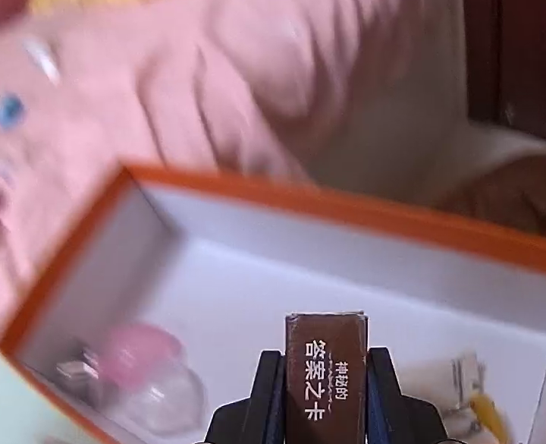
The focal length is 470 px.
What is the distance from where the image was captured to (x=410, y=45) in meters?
0.666

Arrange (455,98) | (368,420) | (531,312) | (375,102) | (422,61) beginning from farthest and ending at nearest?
1. (455,98)
2. (422,61)
3. (375,102)
4. (531,312)
5. (368,420)

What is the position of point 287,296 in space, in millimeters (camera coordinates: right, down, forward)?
(7, 40, 248)

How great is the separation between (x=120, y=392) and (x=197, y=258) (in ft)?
0.303

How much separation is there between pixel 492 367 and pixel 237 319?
0.133 meters

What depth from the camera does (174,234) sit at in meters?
0.293

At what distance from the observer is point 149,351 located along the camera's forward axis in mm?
245

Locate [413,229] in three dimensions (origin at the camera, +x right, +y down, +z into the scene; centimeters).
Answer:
(5.6, 0.3, 18.2)

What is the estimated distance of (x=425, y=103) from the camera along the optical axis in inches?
33.10

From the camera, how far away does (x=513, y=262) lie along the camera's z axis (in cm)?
16.5

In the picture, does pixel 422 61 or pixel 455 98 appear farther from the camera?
pixel 455 98

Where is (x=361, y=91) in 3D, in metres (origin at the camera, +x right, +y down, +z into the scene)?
(0.115, -0.174, 0.599)

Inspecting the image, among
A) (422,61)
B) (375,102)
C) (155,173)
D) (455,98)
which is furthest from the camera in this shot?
(455,98)

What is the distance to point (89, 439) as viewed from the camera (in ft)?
0.748

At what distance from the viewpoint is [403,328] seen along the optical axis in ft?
0.707

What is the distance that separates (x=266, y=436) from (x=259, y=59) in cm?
47.1

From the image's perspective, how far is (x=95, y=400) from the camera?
0.229 metres

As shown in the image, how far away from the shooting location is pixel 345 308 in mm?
232

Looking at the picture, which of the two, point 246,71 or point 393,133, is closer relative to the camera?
point 246,71

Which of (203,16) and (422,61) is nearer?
(203,16)

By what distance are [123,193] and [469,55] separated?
32.49 inches

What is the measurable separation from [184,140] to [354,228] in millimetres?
300

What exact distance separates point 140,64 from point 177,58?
0.051 m
